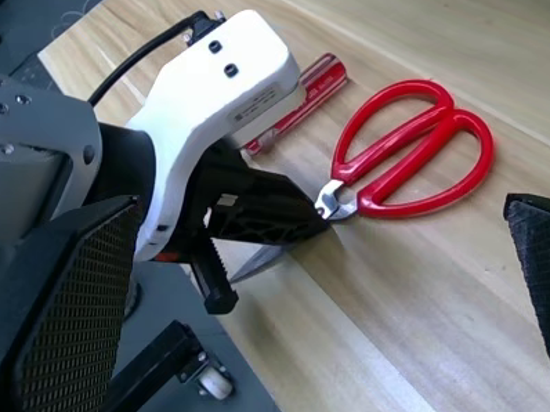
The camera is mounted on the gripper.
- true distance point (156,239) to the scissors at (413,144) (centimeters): 16.2
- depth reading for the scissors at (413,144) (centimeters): 31.0
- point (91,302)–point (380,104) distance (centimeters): 27.9
